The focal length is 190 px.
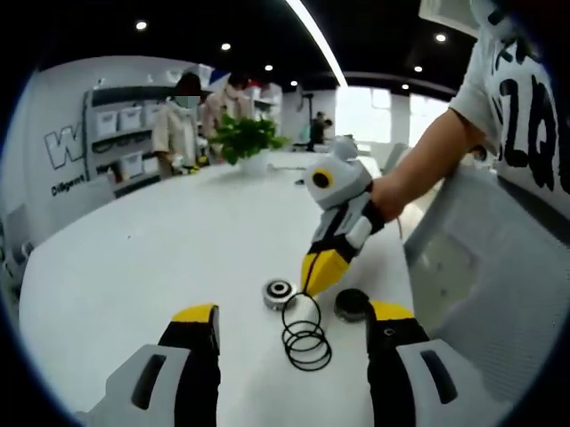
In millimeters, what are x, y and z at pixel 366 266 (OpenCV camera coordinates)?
(121, 76, 276)

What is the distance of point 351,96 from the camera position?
3985 millimetres

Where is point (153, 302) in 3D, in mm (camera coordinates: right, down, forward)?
(-190, 117, 194)

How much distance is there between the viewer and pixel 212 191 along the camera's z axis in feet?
2.170

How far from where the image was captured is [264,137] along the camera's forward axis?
0.775 meters

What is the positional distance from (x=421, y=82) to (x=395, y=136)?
1.681m

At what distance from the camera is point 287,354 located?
0.492 feet

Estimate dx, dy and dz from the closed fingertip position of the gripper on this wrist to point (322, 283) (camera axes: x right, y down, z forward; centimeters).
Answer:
(2.8, 0.3, 5.5)

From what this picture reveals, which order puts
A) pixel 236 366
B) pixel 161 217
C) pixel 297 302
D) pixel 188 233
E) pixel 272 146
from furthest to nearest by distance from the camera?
pixel 272 146 → pixel 161 217 → pixel 188 233 → pixel 297 302 → pixel 236 366

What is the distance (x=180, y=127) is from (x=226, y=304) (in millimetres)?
1261

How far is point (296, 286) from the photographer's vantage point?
244 millimetres

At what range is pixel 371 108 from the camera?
391.9 cm

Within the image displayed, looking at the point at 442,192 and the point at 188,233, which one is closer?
the point at 442,192

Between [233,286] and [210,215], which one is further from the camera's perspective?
[210,215]

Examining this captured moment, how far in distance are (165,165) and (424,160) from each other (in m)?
1.347

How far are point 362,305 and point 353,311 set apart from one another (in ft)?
0.048

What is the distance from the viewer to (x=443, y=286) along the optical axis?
0.207 meters

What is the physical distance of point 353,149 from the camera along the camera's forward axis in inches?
8.59

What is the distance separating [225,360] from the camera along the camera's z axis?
0.459 ft

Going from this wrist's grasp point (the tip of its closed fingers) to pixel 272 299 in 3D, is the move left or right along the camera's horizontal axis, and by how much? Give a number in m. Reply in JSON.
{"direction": "left", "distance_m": 0.023}

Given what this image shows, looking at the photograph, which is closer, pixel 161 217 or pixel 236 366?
pixel 236 366

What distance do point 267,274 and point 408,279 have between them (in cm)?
21.5

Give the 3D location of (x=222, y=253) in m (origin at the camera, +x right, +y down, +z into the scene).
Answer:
(-0.118, 0.060, 0.312)

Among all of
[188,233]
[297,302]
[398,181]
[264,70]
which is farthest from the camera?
[264,70]

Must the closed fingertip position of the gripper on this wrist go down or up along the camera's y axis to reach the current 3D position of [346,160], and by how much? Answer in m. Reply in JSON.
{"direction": "up", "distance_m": 0.131}

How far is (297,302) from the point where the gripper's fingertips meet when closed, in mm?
112

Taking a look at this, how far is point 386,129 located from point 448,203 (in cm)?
485.4
